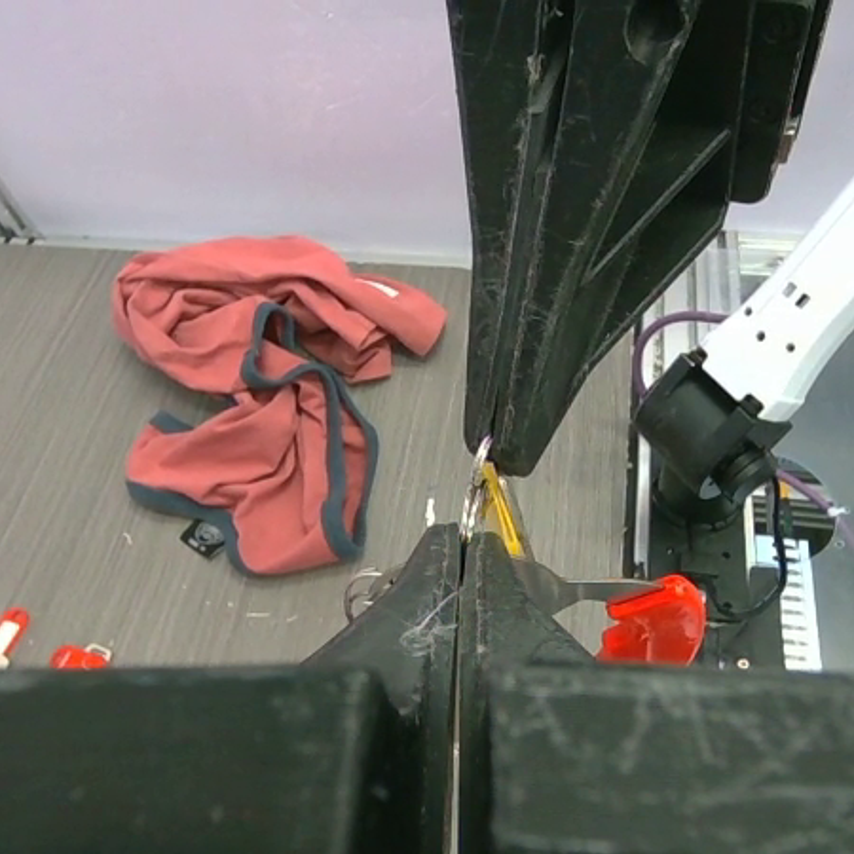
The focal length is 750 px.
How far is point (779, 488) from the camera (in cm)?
56.4
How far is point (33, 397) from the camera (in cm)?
68.7
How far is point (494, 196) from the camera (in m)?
0.13
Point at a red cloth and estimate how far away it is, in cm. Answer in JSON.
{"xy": [221, 312], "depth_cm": 62.8}
